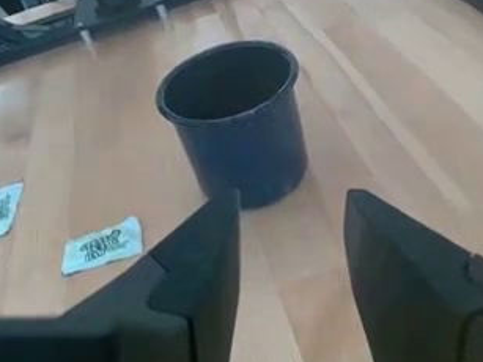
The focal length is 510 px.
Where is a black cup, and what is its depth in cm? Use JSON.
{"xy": [236, 121], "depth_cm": 32.1}
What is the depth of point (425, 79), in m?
0.45
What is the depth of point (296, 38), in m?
0.56
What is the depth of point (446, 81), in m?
0.44
